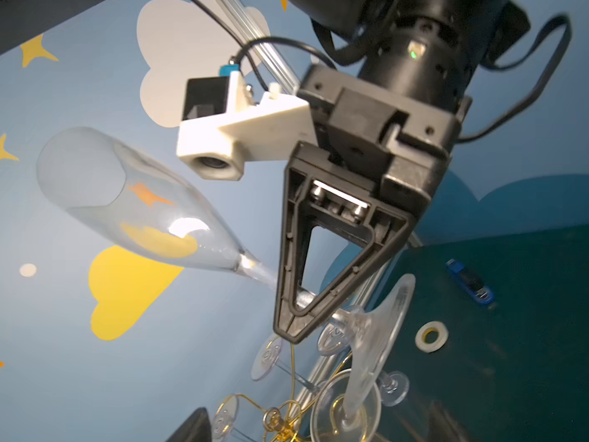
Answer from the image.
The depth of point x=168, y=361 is 57.9 centimetres.
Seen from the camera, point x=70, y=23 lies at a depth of 61.9 centimetres.
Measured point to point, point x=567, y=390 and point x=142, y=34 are 98.5 centimetres apart.
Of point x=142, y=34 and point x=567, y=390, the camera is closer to point x=567, y=390.
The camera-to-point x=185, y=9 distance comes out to 73.0 centimetres.
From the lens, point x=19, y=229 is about 51.8 centimetres away.
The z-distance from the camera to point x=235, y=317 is 65.6 centimetres.
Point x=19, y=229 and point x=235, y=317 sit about 41.1 centimetres from each other.
